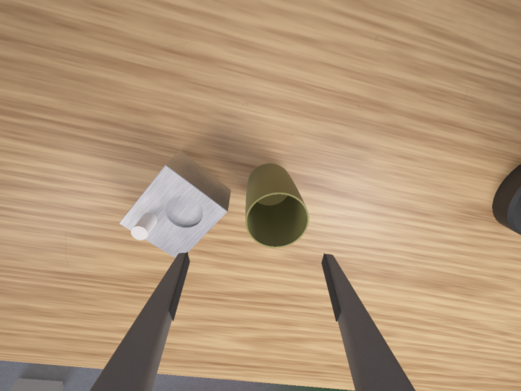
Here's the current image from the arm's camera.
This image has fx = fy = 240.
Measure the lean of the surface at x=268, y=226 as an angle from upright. 1°.
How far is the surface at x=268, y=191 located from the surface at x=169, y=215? 9.1 cm.
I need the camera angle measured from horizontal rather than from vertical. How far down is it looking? 65°.
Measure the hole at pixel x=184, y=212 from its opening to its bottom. 0.4 cm.
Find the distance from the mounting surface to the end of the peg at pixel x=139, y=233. 2.1 cm.
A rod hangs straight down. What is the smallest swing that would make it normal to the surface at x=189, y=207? 0°.
